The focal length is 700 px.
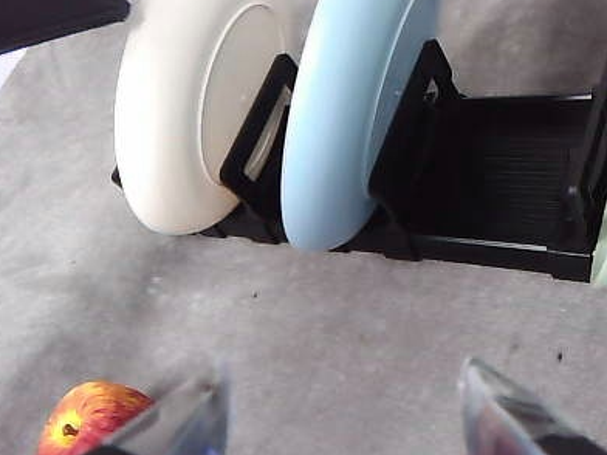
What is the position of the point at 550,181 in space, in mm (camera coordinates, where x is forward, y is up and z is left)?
(403, 27, -145)

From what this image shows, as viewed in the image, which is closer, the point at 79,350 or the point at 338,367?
the point at 338,367

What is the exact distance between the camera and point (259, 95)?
1.555 feet

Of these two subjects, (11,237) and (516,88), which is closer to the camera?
(516,88)

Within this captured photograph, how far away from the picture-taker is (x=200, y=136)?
42.2 cm

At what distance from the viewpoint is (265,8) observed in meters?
0.46

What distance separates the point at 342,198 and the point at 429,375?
115 millimetres

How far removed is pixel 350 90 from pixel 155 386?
28.5cm

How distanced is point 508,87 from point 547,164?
3.10 inches

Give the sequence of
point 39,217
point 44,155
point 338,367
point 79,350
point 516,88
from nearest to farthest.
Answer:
point 338,367 < point 516,88 < point 79,350 < point 39,217 < point 44,155

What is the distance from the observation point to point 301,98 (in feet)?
0.98

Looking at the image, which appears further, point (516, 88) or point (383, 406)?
point (516, 88)

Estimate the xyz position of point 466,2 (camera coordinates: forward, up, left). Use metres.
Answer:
(0.530, 0.171, -0.124)

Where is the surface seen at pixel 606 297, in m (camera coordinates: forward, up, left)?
(0.352, -0.036, -0.157)

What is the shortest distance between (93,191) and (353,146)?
0.41 m

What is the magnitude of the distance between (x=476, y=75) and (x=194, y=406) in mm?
424

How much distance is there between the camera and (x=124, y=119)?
1.291 feet

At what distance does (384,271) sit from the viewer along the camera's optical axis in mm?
438

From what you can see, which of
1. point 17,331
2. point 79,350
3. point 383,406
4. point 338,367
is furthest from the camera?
point 17,331

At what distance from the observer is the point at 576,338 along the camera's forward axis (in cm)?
34.9

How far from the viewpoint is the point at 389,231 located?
16.40 inches

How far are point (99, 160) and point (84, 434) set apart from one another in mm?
342

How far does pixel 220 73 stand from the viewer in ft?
1.41
